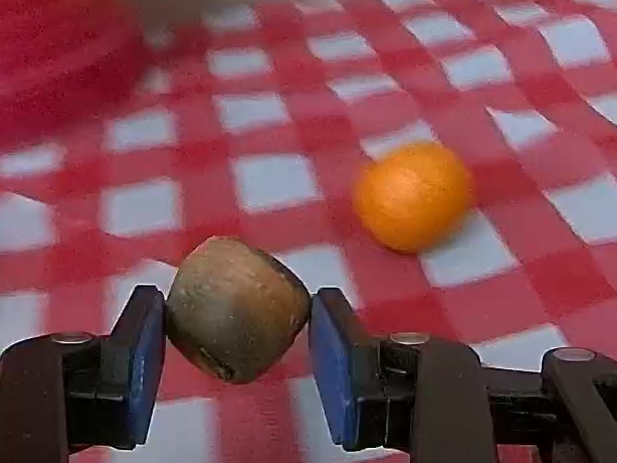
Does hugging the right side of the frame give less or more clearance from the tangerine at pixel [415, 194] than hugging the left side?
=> less
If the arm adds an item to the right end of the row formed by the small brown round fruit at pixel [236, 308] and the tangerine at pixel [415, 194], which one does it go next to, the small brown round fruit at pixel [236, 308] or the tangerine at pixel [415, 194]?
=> the tangerine
